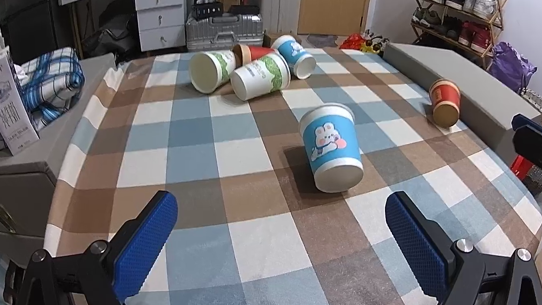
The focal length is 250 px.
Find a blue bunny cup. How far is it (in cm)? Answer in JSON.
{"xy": [331, 149], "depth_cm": 24.8}
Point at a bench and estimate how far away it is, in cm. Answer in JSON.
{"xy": [184, 130], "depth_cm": 33.5}
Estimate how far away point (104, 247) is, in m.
0.06
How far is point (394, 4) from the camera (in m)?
1.99
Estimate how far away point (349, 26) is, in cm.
235.7
